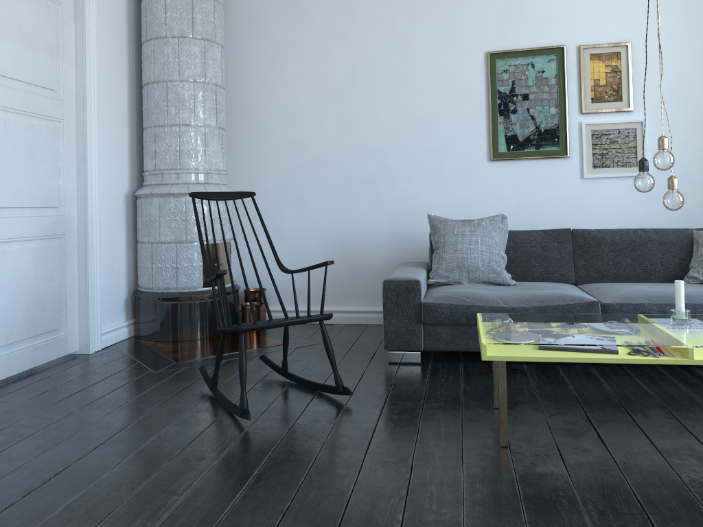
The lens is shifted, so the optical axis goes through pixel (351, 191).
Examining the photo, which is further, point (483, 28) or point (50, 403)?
point (483, 28)

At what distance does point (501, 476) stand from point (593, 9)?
352 cm

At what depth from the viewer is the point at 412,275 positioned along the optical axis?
11.6 feet

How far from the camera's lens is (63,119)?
3.79 metres

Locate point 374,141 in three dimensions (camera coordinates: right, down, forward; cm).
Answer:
(18, -39, 464)

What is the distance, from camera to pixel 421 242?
457cm

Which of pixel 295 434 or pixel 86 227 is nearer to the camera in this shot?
pixel 295 434

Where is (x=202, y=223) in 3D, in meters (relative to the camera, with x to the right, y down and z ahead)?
(-1.05, 0.22, 4.26)

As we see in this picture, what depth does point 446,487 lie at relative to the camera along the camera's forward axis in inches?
75.9

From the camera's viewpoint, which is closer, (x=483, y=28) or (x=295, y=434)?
(x=295, y=434)

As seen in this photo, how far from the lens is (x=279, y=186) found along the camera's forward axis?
4771 millimetres

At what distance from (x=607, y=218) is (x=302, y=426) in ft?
9.35

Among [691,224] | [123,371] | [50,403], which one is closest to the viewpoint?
[50,403]

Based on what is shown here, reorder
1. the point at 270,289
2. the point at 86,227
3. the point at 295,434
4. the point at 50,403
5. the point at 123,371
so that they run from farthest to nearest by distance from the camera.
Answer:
the point at 270,289 > the point at 86,227 > the point at 123,371 > the point at 50,403 > the point at 295,434

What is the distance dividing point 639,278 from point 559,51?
1.70 m

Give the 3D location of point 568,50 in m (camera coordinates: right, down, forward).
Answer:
(1.58, -1.03, 4.41)

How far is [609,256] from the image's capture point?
3.92m

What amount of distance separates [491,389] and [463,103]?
229cm

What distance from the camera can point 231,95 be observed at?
15.9 feet

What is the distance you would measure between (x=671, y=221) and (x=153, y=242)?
143 inches

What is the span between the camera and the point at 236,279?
15.8 feet

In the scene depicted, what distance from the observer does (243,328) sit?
2.61 meters

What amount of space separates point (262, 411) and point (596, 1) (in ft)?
11.9
